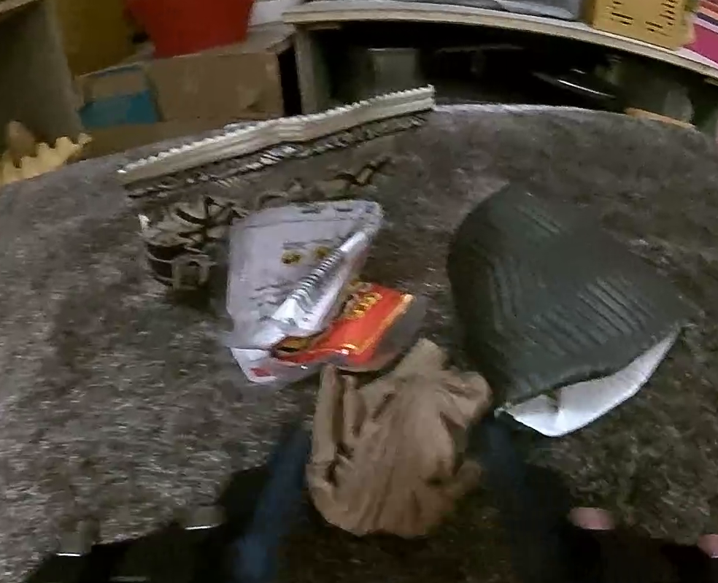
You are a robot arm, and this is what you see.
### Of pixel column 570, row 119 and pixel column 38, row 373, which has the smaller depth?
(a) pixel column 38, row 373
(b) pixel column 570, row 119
a

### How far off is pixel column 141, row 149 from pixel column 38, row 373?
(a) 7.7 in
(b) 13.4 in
a

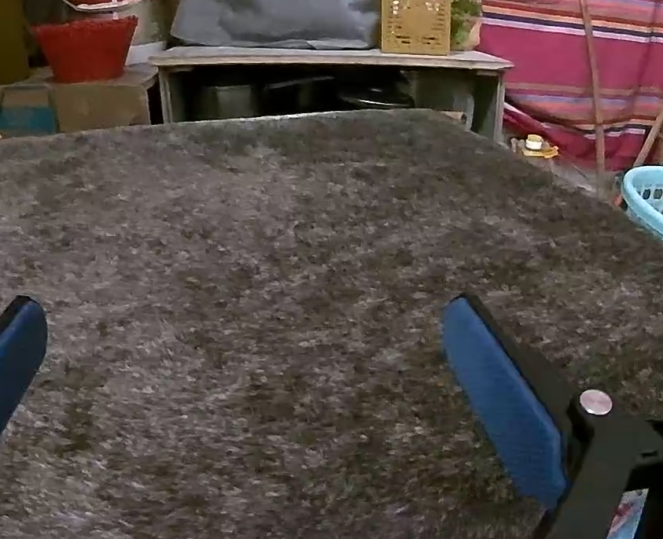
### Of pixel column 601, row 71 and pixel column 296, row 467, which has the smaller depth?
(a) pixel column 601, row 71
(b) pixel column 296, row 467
b

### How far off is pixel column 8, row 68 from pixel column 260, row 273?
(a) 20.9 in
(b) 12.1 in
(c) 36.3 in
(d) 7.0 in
c

